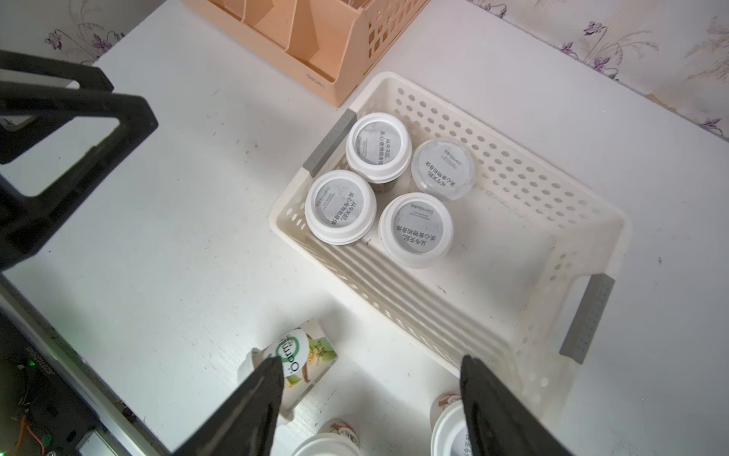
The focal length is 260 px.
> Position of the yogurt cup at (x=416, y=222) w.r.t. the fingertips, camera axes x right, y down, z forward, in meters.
0.048, -0.054, 0.157
